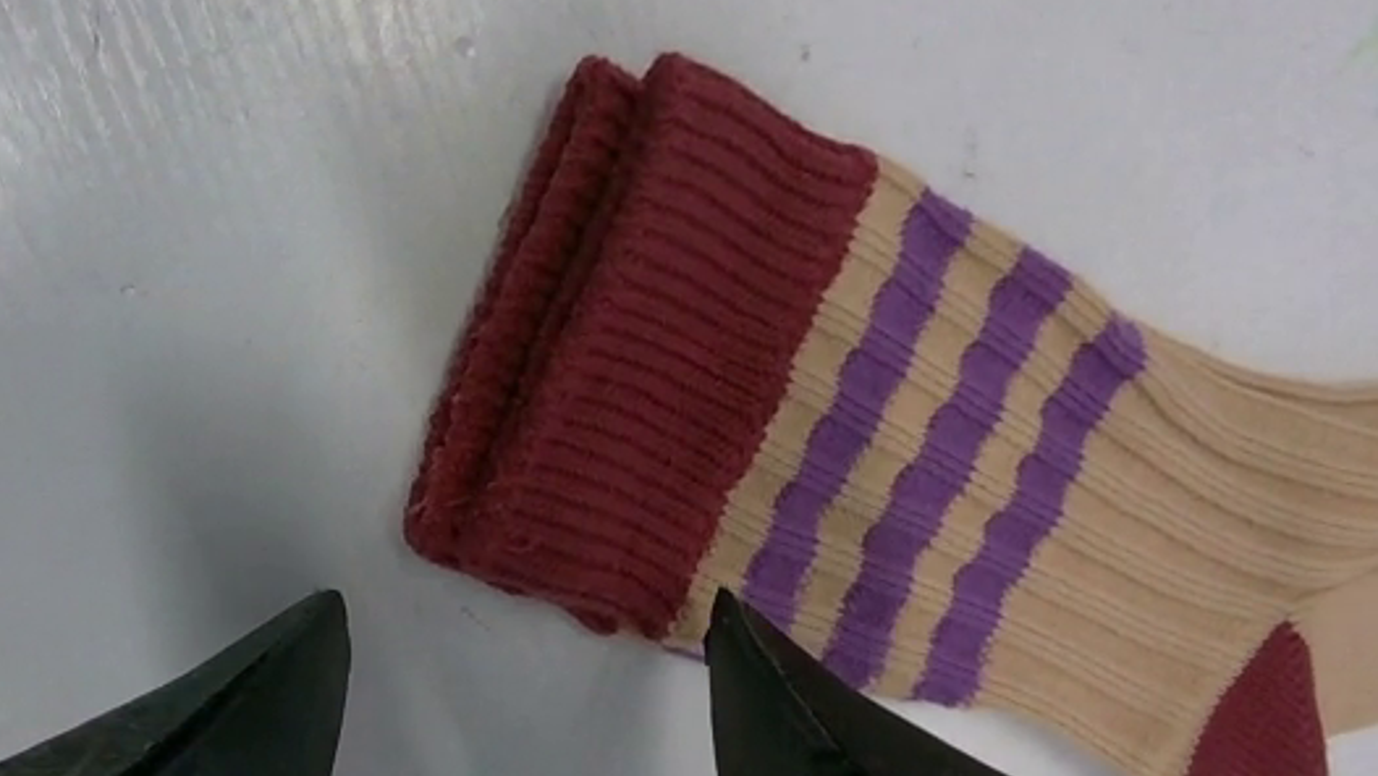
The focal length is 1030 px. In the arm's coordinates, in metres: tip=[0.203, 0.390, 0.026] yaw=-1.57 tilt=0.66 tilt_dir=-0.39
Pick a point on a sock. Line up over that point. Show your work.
Sock: at (763, 373)
Where the gripper would land: (513, 603)
Offset right in the picture ~ 0.037 m
Offset up in the picture ~ 0.034 m
Picture right, in the arm's axes = (cos(yaw), sin(yaw)) = (cos(-1.57), sin(-1.57)) = (0.001, -1.000)
Picture up, in the arm's axes = (-sin(yaw), cos(yaw)) = (1.000, 0.001)
Move = offset right * picture right + offset up * picture up = 0.037 * (0.001, -1.000) + 0.034 * (1.000, 0.001) = (0.034, -0.037) m
Goal = tip + move = (0.203, 0.390) + (0.034, -0.037) = (0.237, 0.353) m
Length of the move = sqrt(0.034**2 + (-0.037)**2) = 0.050 m
Lined up before moving (within 0.02 m)? 0.050 >= 0.02, so no
